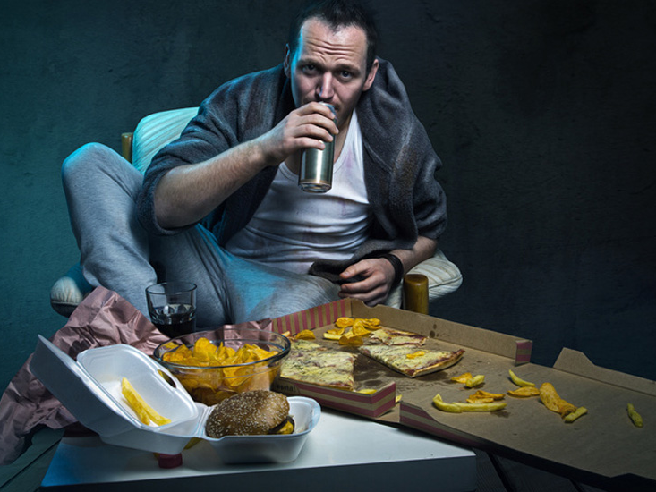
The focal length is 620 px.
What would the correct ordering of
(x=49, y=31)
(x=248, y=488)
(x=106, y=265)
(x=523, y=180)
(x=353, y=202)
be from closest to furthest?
(x=248, y=488) < (x=106, y=265) < (x=353, y=202) < (x=49, y=31) < (x=523, y=180)

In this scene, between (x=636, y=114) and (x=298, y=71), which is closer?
(x=298, y=71)

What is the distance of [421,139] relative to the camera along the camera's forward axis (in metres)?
1.87

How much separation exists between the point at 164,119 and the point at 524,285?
5.64 ft

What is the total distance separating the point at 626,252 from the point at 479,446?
2.29 meters

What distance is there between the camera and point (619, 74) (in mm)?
2692

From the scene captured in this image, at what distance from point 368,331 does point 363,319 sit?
0.18ft

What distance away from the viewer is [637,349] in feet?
9.47

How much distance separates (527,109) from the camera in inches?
106

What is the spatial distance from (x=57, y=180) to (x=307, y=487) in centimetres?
202

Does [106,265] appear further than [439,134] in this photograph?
No

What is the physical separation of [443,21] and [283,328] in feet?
5.86

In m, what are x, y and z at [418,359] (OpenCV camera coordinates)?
(0.16, 0.21, 1.14)

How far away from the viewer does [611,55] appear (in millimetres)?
2677

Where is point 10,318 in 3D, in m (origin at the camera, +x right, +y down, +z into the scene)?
(-1.28, 0.29, 2.46)

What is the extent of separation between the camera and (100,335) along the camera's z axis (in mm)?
1122

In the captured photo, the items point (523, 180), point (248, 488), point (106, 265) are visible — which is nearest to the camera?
point (248, 488)

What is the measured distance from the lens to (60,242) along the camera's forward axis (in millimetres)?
2467

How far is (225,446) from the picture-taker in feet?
2.56

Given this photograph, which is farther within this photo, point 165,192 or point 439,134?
point 439,134

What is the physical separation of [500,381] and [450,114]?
178 cm

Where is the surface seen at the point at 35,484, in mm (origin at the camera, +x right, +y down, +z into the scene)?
(-914, 745, 1915)

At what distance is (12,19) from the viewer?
230 centimetres
